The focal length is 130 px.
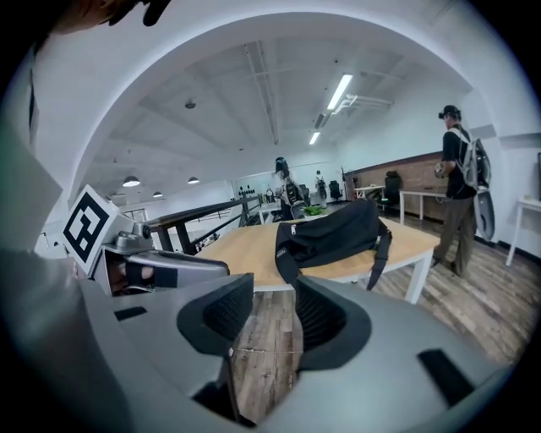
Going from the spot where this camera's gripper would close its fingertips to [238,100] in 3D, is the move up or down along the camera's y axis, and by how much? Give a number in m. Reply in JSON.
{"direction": "up", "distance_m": 3.006}

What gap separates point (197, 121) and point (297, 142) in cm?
428.2

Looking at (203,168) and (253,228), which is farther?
(203,168)

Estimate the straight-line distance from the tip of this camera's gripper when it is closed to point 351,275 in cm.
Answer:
39.0

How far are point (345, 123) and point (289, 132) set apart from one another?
7.219 ft

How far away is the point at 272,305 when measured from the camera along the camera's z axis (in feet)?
3.45

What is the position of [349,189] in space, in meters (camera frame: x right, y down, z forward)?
(3.180, -0.971, 4.734)

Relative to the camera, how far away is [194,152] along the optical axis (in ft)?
15.53

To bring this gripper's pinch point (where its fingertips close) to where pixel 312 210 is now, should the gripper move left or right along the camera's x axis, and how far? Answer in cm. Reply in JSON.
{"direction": "right", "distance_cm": 24.8}

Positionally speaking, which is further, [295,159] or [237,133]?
[295,159]

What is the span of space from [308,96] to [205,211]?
373.7cm

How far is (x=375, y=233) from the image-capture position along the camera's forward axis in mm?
405

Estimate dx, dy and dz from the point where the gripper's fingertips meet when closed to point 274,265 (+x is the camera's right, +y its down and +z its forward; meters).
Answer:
(0.016, 0.144, 0.362)

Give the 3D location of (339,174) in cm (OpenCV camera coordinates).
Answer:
(305.7, -176.5, 527.9)

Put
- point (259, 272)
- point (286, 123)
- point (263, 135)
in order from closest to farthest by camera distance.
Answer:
point (259, 272) < point (286, 123) < point (263, 135)

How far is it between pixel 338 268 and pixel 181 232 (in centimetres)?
92.0

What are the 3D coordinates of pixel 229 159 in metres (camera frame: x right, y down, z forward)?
(-1.982, -2.533, 5.561)

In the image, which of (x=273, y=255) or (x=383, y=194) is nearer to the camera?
(x=273, y=255)

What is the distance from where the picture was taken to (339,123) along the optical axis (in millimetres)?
3472

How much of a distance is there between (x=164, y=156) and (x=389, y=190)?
24.861 ft

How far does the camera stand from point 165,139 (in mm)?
3116

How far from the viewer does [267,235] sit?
2.781 ft

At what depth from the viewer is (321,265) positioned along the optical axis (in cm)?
39.6

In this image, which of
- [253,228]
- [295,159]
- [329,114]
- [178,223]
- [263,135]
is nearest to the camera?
[178,223]

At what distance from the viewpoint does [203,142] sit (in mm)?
4264

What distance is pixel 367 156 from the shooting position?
327.8cm

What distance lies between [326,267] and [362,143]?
15.392ft
